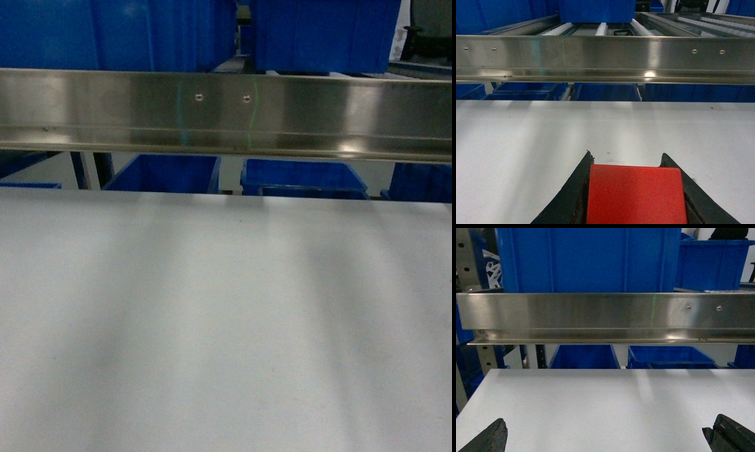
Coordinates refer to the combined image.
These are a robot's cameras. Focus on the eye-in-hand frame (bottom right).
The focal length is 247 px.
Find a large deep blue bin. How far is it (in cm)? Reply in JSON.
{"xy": [583, 257], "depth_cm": 44.2}
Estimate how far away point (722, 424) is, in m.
0.097
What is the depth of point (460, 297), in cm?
46.5
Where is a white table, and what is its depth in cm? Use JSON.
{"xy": [601, 427], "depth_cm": 41.0}
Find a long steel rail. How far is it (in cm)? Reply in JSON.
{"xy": [619, 317], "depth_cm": 46.9}
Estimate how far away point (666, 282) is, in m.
0.461
